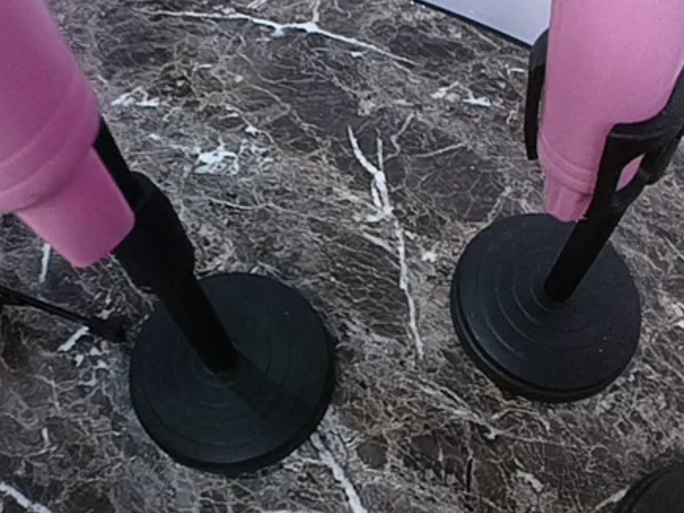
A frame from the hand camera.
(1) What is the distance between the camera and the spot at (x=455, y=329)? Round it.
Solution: The camera is 11 in from the spot at (x=455, y=329).
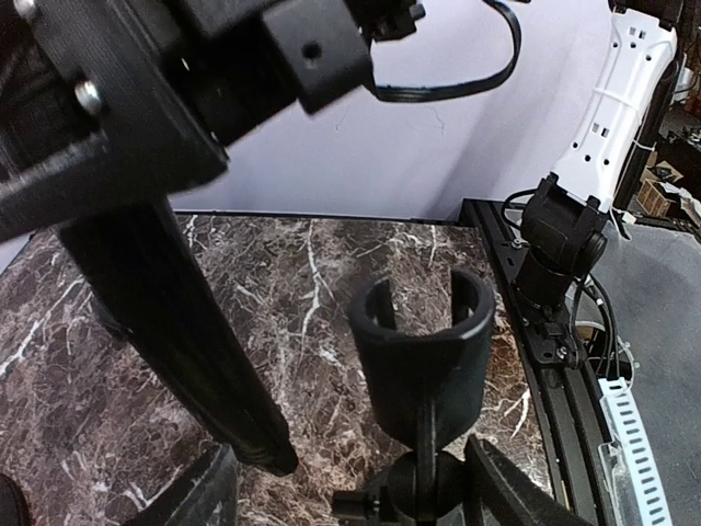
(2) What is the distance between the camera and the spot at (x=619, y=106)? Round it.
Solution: The camera is 10 in from the spot at (x=619, y=106).
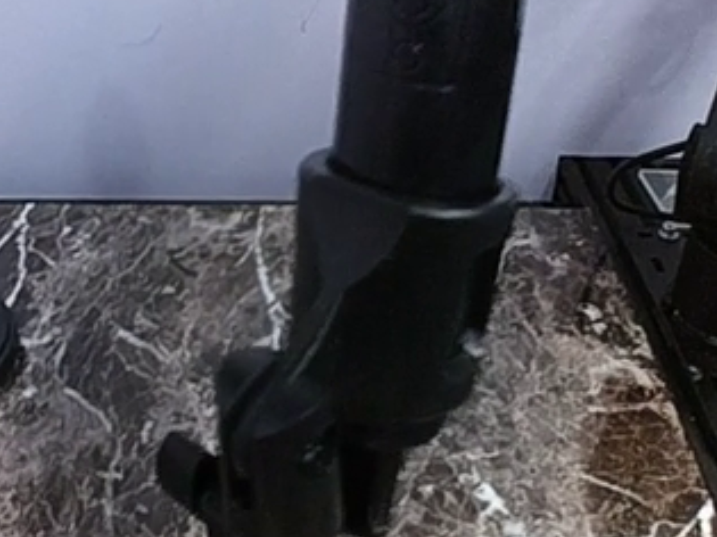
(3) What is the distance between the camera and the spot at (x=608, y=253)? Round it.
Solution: The camera is 20 in from the spot at (x=608, y=253).
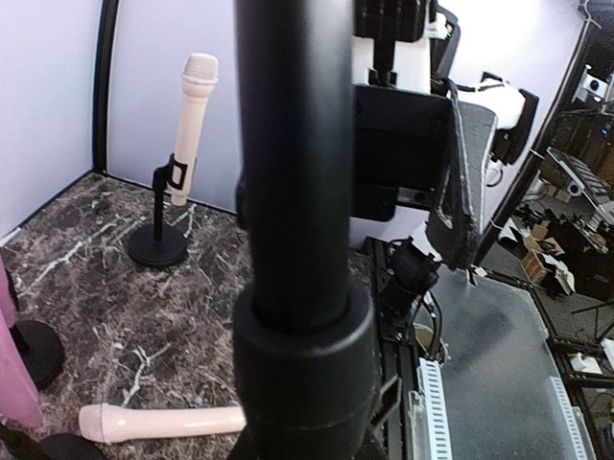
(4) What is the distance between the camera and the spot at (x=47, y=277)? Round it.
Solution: The camera is 17 in from the spot at (x=47, y=277).
